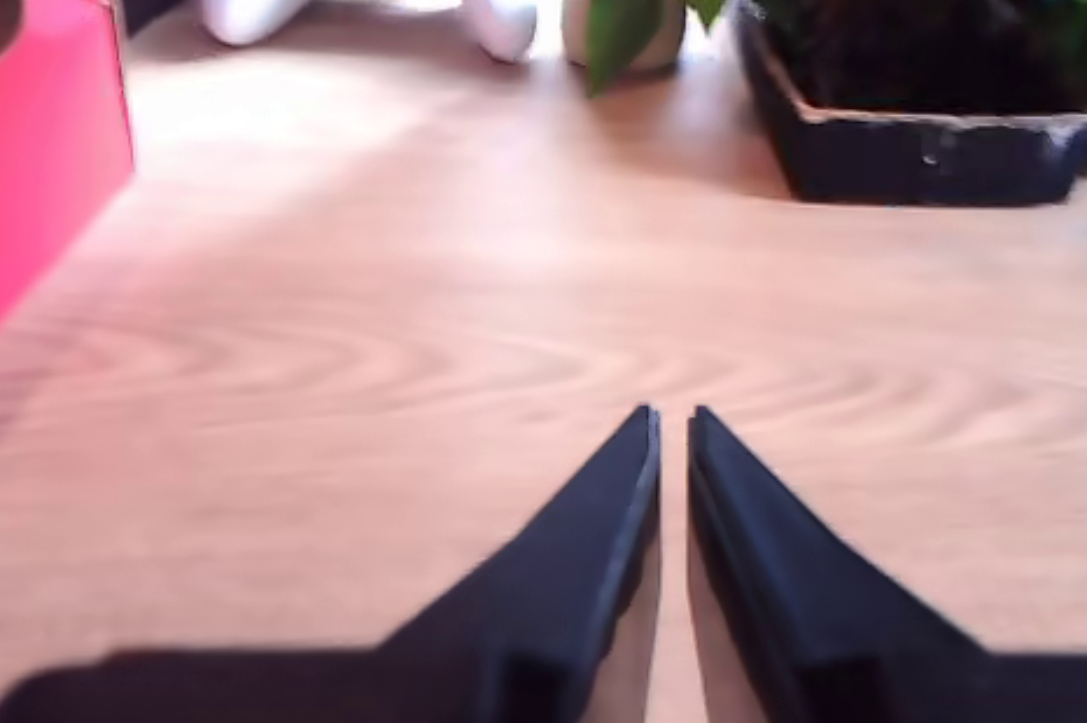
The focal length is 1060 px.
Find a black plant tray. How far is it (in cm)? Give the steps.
Pixel: (836, 152)
Edge pixels: (752, 89), (1064, 195)
Apparent span = sqrt((1064 - 752)^2 + (195 - 89)^2) = 330 px
Real span ≈ 13.5 cm
Distance from the camera = focal length * real span / apparent span = 1060 * 13.5 / 330 = 43.4 cm
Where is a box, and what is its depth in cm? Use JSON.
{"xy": [17, 152], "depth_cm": 31.8}
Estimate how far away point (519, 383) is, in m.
0.318
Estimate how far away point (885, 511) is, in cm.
28.6
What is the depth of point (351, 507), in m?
0.274
